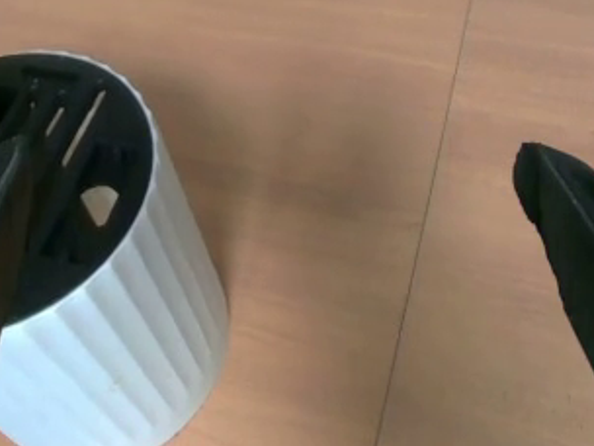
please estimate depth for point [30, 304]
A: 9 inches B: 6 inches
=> A
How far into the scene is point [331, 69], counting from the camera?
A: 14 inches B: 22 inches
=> B
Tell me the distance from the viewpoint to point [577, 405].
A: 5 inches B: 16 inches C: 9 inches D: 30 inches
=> B
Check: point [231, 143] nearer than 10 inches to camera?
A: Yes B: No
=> B
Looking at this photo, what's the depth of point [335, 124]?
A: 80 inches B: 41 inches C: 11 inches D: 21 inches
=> D
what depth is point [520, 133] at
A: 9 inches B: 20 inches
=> B
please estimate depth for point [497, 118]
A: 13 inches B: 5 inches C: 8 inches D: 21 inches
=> D
